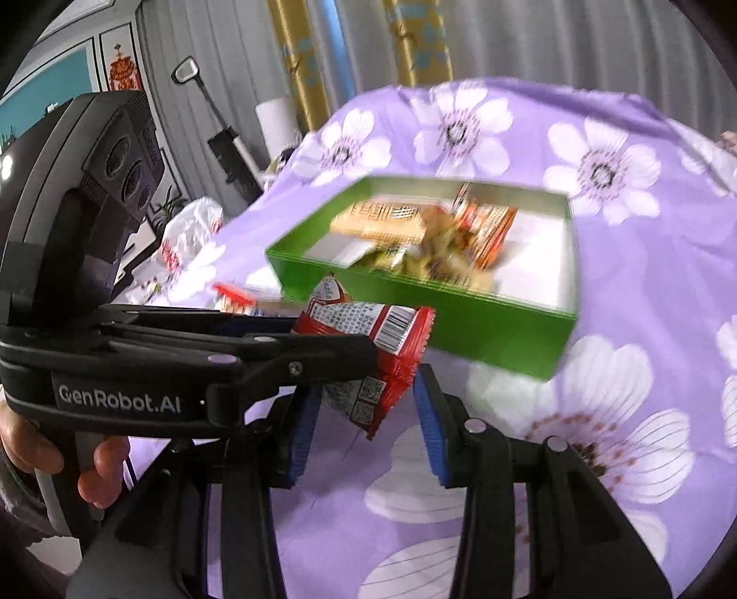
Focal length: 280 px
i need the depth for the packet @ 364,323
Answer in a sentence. The packet @ 364,323 lies at roughly 11.9 centimeters from the camera.
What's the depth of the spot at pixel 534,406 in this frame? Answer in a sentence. In this image, the depth of the spot at pixel 534,406 is roughly 16.5 centimeters.
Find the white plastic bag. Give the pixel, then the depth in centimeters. 194,231, 74.0 centimeters
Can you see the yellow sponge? no
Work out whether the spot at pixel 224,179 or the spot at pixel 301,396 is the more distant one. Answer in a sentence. Checking the spot at pixel 224,179 against the spot at pixel 301,396, the farther from the camera turns out to be the spot at pixel 224,179.
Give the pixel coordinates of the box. 461,332
